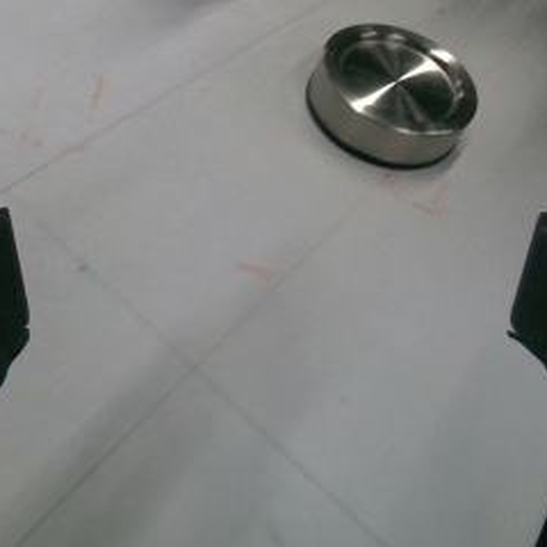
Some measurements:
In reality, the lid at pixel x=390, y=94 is 6.6 cm wide.
